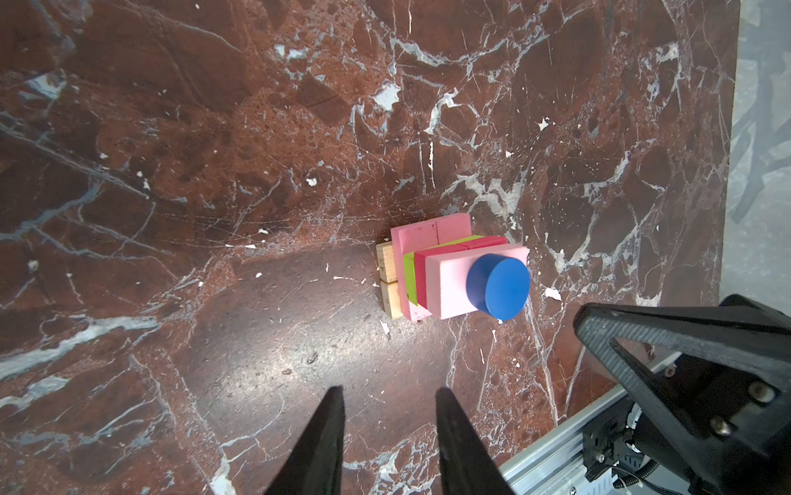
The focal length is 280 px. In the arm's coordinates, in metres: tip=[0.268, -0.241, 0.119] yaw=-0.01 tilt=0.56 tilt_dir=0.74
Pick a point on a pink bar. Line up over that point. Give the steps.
Pink bar: at (449, 303)
Where the gripper would land: (325, 310)
Gap right in the image ~ 0.050 m
Gap up in the image ~ 0.018 m
Image right, in the arm's axes = (cos(yaw), sin(yaw)) = (cos(-0.01), sin(-0.01)) = (1.000, -0.010)
Image up, in the arm's axes = (-sin(yaw), cos(yaw)) = (0.010, 1.000)
Move = gap right * image right + gap up * image up = 0.050 * (1.000, -0.010) + 0.018 * (0.010, 1.000) = (0.050, 0.017) m
Goal = tip + move = (0.268, -0.241) + (0.050, 0.017) = (0.318, -0.224) m
Length of the move = sqrt(0.050**2 + 0.017**2) = 0.053 m
Lined up before moving (within 0.02 m)? 0.053 >= 0.02, so no
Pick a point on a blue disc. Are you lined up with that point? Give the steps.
Blue disc: at (498, 277)
Where the gripper would land: (325, 310)
Gap right in the image ~ 0.068 m
Gap up in the image ~ 0.033 m
Image right, in the arm's axes = (cos(yaw), sin(yaw)) = (cos(-0.01), sin(-0.01)) = (1.000, -0.010)
Image up, in the arm's axes = (-sin(yaw), cos(yaw)) = (0.010, 1.000)
Move = gap right * image right + gap up * image up = 0.068 * (1.000, -0.010) + 0.033 * (0.010, 1.000) = (0.068, 0.032) m
Goal = tip + move = (0.268, -0.241) + (0.068, 0.032) = (0.336, -0.209) m
Length of the move = sqrt(0.068**2 + 0.032**2) = 0.075 m
Lined up (within 0.02 m)? 0.075 >= 0.02, so no
